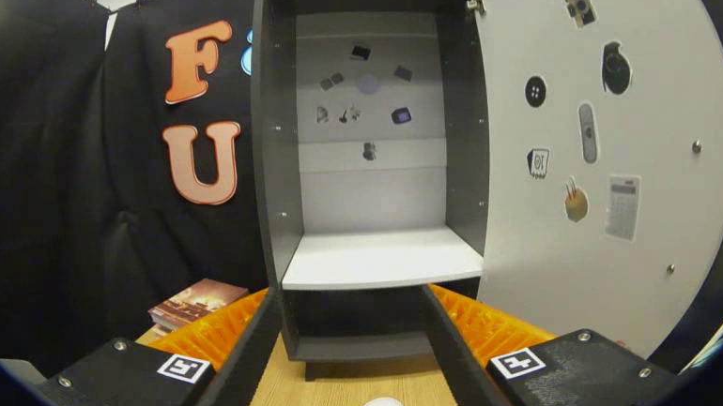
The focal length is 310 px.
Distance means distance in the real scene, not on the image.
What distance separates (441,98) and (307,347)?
681 mm

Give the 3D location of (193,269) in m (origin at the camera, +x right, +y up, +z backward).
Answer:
(-0.585, -0.290, -0.956)

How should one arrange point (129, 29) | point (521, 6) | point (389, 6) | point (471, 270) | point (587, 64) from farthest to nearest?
point (129, 29) > point (389, 6) > point (471, 270) > point (521, 6) > point (587, 64)

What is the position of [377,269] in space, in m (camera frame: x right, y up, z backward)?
(0.028, -0.130, -0.510)

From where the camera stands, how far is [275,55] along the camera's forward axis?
42.7 centimetres

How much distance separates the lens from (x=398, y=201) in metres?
0.711

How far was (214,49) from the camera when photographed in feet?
2.497

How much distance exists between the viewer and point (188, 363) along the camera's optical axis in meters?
0.072

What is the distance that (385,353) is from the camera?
1.707 feet

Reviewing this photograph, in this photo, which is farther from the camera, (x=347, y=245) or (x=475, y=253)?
(x=347, y=245)

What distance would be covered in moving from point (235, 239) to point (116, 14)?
1134 mm

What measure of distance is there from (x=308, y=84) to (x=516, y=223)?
0.545m

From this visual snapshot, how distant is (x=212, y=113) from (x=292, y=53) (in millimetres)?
394

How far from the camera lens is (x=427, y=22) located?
615 millimetres

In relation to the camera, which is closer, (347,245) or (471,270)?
(471,270)

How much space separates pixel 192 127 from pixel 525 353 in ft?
3.249

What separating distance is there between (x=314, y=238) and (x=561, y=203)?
1.697 feet

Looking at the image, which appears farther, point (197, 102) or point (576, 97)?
point (197, 102)

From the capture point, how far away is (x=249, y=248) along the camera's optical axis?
92.3cm

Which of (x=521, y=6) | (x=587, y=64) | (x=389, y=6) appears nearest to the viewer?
(x=587, y=64)

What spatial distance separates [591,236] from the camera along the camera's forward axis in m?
0.220

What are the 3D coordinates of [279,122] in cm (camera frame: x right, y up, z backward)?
(-13.5, 15.0, -47.5)

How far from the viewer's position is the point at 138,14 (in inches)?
27.57
